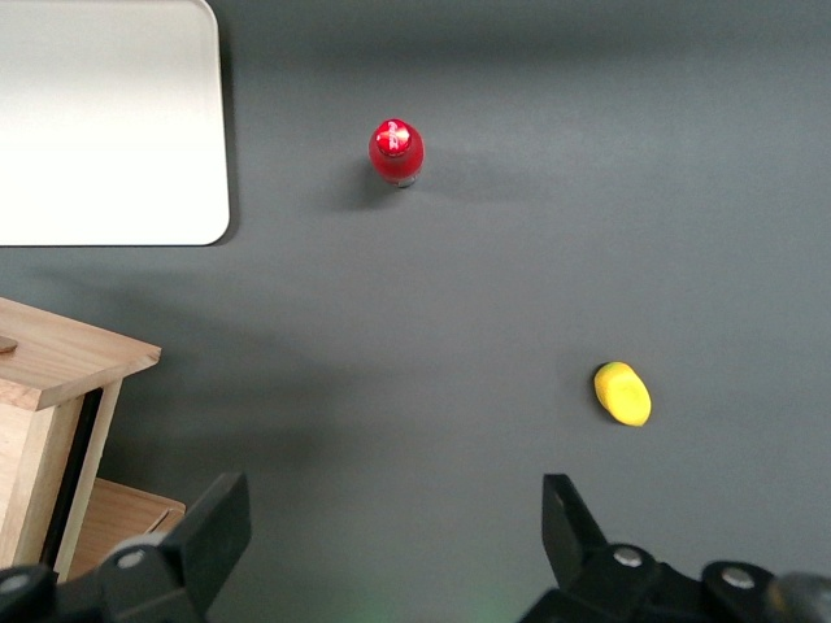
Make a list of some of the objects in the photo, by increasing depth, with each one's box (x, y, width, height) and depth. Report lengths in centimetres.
- wooden drawer box: [0, 299, 161, 279], 33.5 cm
- red bottle: [369, 119, 56, 69], 40.8 cm
- white tray: [0, 0, 229, 245], 56.4 cm
- yellow lemon: [595, 362, 57, 65], 58.5 cm

